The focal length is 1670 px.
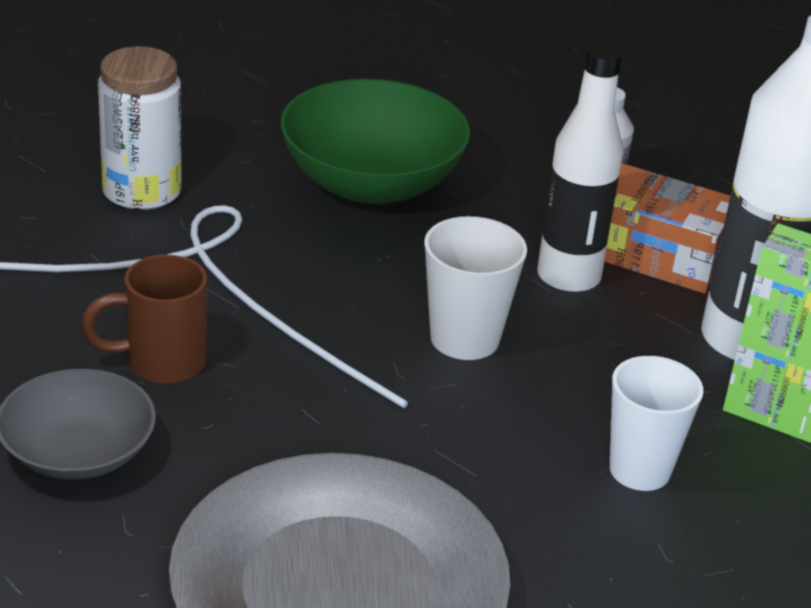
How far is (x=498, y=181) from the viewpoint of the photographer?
5.516ft

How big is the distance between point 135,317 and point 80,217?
25.2cm

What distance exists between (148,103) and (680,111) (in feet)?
2.020

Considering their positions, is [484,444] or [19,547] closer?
[19,547]

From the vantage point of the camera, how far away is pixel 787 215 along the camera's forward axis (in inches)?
54.20

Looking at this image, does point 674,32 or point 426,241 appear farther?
point 674,32

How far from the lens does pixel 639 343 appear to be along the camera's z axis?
1482 millimetres

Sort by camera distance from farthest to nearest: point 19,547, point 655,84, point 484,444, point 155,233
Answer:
point 655,84 > point 155,233 > point 484,444 > point 19,547

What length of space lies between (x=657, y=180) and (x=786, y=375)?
11.39 inches

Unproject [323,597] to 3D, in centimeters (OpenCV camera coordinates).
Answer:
(-5.9, 21.1, 120.4)

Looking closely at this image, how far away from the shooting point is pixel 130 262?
151.5cm

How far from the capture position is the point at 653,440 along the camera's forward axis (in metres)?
1.286

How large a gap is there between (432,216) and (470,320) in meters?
0.234

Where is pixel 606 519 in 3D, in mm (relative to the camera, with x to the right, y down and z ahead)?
(156, 167, 1296)

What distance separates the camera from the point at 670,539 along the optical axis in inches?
50.54

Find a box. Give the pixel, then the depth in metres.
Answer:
(666, 228), 1.531 metres

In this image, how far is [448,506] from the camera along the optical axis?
127.0 centimetres

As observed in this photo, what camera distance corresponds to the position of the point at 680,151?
1.756m
